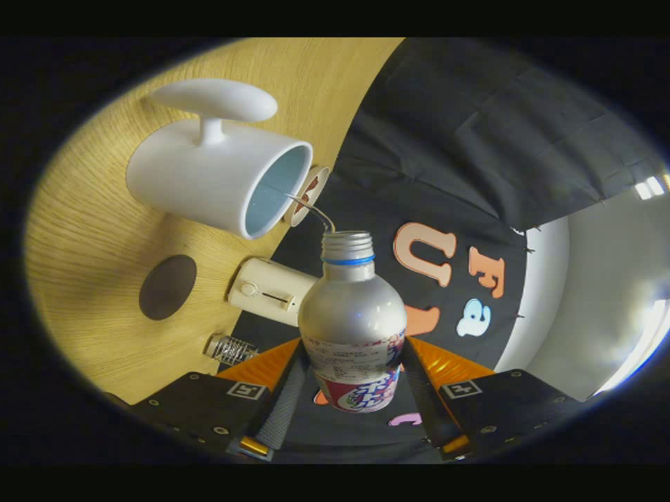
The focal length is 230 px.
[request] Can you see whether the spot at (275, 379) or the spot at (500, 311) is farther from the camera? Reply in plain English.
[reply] In terms of distance to the camera, between the spot at (275, 379) and the spot at (500, 311) the larger belongs to the spot at (500, 311).
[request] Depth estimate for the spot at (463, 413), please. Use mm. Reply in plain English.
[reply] In this image, the depth of the spot at (463, 413) is roughly 49 millimetres.
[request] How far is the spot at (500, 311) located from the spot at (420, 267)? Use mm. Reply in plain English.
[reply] From the spot at (500, 311) to the spot at (420, 267) it is 429 millimetres.
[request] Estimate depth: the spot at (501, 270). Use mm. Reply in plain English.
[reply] Relative to the camera, the spot at (501, 270) sits at a depth of 719 millimetres.
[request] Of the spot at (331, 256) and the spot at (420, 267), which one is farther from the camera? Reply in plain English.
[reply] In this photo, of the spot at (420, 267) and the spot at (331, 256), the more distant one is the spot at (420, 267).
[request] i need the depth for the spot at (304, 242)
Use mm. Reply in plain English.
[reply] From where the picture was taken, the spot at (304, 242) is about 641 millimetres away.
